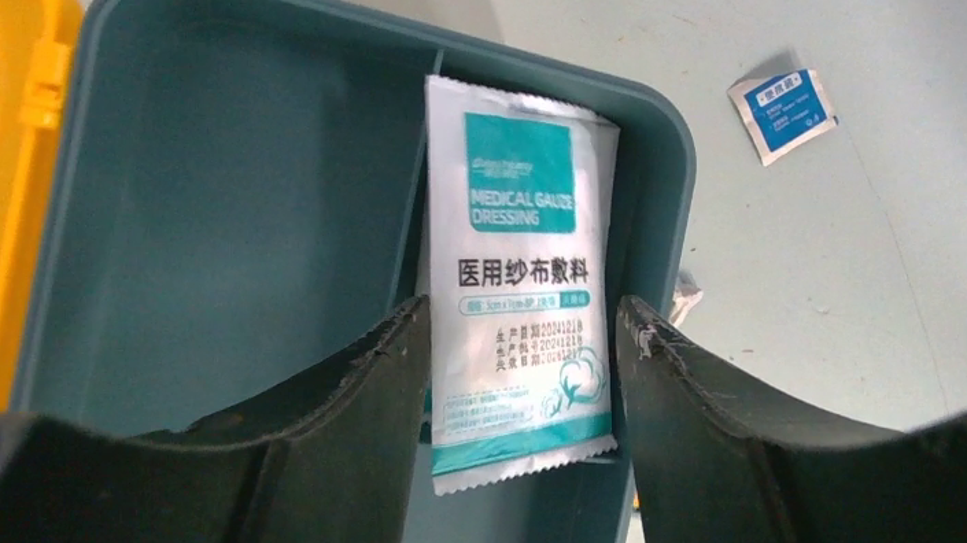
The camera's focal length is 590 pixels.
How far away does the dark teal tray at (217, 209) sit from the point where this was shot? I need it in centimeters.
16.0 centimeters

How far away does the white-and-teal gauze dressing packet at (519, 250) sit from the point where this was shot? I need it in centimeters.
16.3 centimeters

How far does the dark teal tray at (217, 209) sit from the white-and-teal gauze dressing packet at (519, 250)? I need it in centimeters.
8.3 centimeters

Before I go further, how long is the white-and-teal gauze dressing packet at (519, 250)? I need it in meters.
0.104 meters

